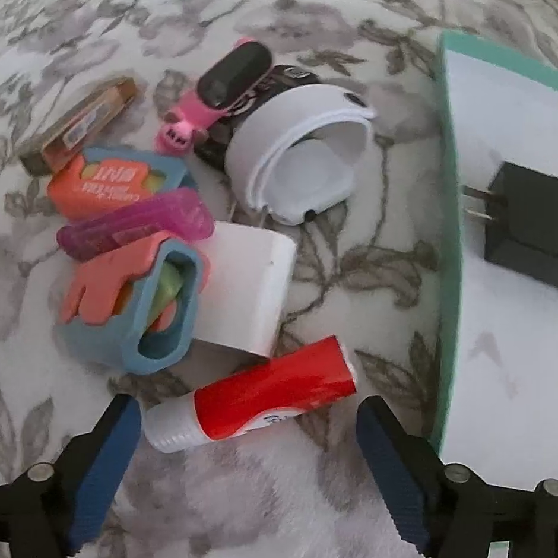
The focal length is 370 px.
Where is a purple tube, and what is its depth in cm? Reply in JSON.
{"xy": [138, 227], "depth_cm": 12.1}
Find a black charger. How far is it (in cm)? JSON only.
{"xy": [542, 233], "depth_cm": 10.2}
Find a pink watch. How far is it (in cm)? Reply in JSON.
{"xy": [221, 88], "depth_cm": 12.6}
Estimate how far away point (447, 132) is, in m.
0.125
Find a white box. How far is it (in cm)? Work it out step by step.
Location: (248, 292)
Endpoints: (223, 346), (252, 227)
Size in pixels = √((252 − 223)² + (346 − 227)²) = 122 px
Physical size ≈ 4.1 cm
Depth = focal length × physical size ÷ size in pixels = 370 × 4.1 ÷ 122 = 12.4 cm
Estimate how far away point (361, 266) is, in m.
0.141
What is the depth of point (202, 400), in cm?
11.8
